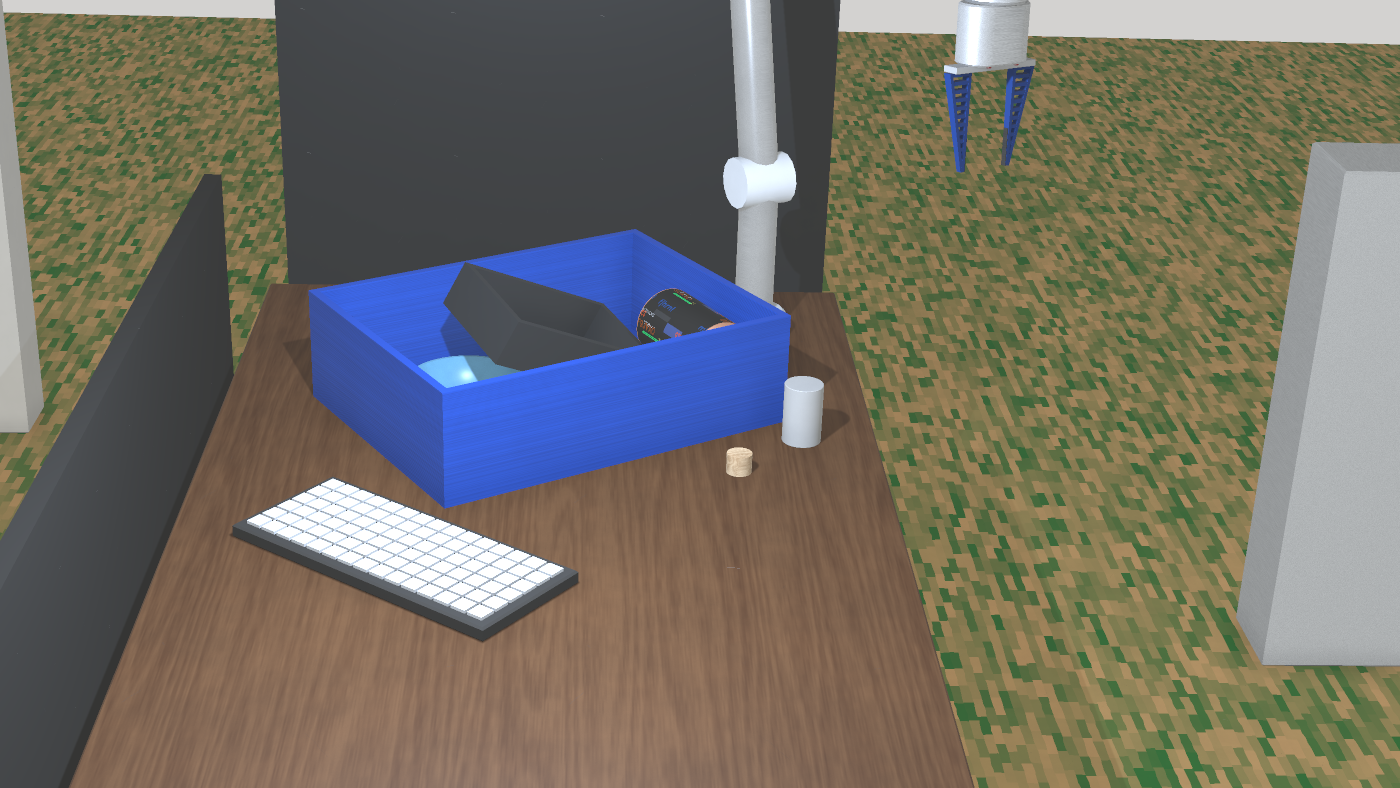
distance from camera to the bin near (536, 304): 2.22 meters
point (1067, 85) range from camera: 6.18 meters
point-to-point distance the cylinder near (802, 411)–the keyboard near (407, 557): 0.46 meters
